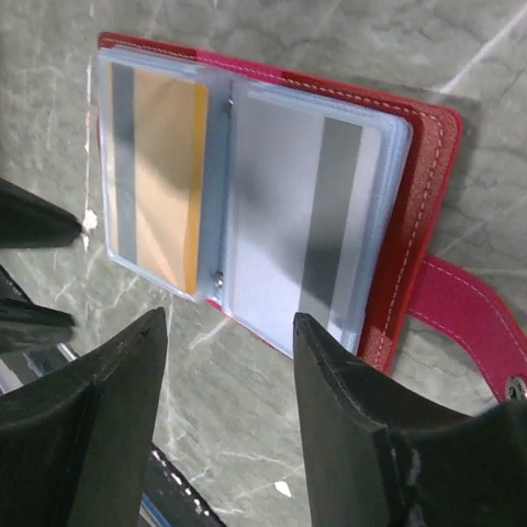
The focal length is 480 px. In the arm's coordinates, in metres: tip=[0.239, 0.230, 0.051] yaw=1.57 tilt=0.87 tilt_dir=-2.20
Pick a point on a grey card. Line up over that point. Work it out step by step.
Grey card: pixel (288, 209)
Going straight down, the gripper lands at: (285, 291)
Gap right in the picture ≈ 0.000 m
Gap up in the picture ≈ 0.030 m
Picture right, in the arm's axes = (cos(yaw), sin(yaw)) = (cos(1.57), sin(1.57)) = (0.001, 1.000)
Picture up, in the arm's axes = (-sin(yaw), cos(yaw)) = (-1.000, 0.001)
Move = gap right × picture right + gap up × picture up = 0.000 × (0.001, 1.000) + 0.030 × (-1.000, 0.001) = (-0.030, 0.000) m
Goal = tip + move = (0.239, 0.230) + (-0.030, 0.000) = (0.209, 0.230) m
Distance to move = √((-0.030)² + 0.000²) = 0.030 m
Lined up before moving (within 0.02 m)? 0.030 ≥ 0.02, so no
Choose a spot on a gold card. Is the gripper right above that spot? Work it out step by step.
Gold card: pixel (165, 176)
Going straight down, the gripper lands at: (285, 291)
Gap right in the picture ≈ -0.058 m
Gap up in the picture ≈ 0.032 m
Picture right, in the arm's axes = (cos(yaw), sin(yaw)) = (cos(1.57), sin(1.57)) = (0.001, 1.000)
Picture up, in the arm's axes = (-sin(yaw), cos(yaw)) = (-1.000, 0.001)
Move = gap right × picture right + gap up × picture up = -0.058 × (0.001, 1.000) + 0.032 × (-1.000, 0.001) = (-0.032, -0.058) m
Goal = tip + move = (0.239, 0.230) + (-0.032, -0.058) = (0.207, 0.172) m
Distance to move = √((-0.032)² + (-0.058)²) = 0.066 m
Lined up (within 0.02 m)? 0.066 ≥ 0.02, so no
